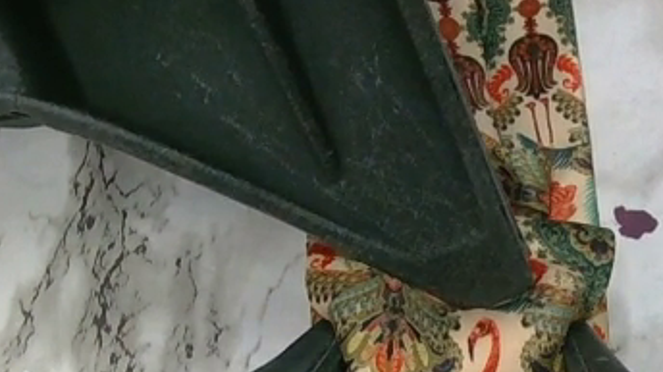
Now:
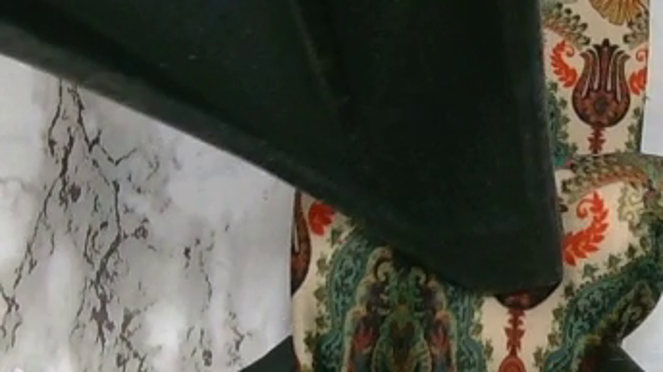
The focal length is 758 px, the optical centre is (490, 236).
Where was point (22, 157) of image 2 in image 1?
[52, 198]
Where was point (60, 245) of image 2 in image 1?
[74, 265]
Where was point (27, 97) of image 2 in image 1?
[62, 153]
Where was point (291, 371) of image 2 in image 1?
on the gripper
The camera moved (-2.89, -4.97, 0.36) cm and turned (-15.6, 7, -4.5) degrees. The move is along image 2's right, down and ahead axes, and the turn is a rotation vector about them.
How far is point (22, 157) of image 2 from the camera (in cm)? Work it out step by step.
In image 1: (52, 198)
Lens distortion: too large to triangulate
Estimated depth ≈ 15.7 cm
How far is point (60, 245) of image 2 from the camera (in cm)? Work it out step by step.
In image 1: (74, 265)
Lens distortion: small
Corrected for the turn = (74, 265) rotated by (15.6, -7, 4.5) degrees = (-66, 8)
Disparity in y = 8 − 245 = -237 px
Pixels from centre = 8 − 236 = -228 px
Depth = (focal length × move down − pixels from centre × move ahead) ÷ disparity = (758 × (-4.97) − (-228) × 0.36) ÷ (-237) = (-3767.26 − (-82.08)) ÷ (-237) = -3685.18 ÷ (-237) = 15.5 cm
